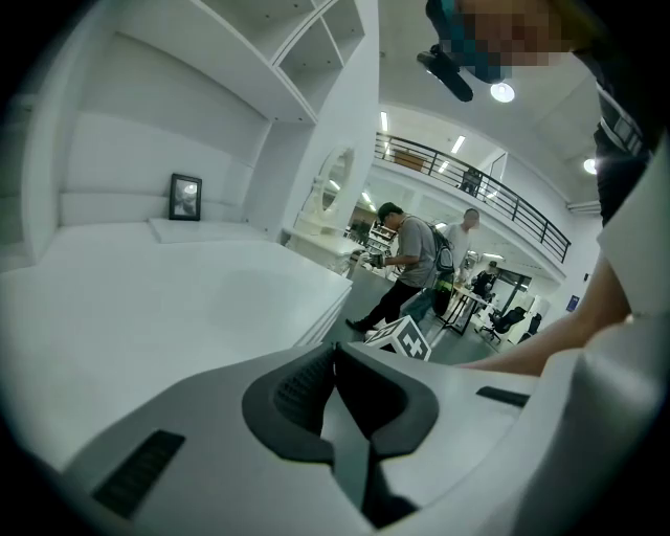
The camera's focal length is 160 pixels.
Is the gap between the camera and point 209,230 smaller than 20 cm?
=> No.
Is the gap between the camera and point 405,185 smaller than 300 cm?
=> No.
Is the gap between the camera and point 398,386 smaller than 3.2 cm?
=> No.
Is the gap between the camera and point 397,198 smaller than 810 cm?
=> Yes.
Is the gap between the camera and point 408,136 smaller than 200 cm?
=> No.
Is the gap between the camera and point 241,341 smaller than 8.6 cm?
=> No.
